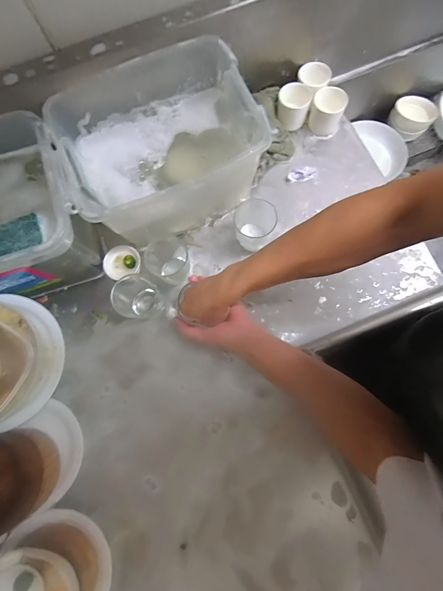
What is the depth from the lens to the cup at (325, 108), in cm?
61.6
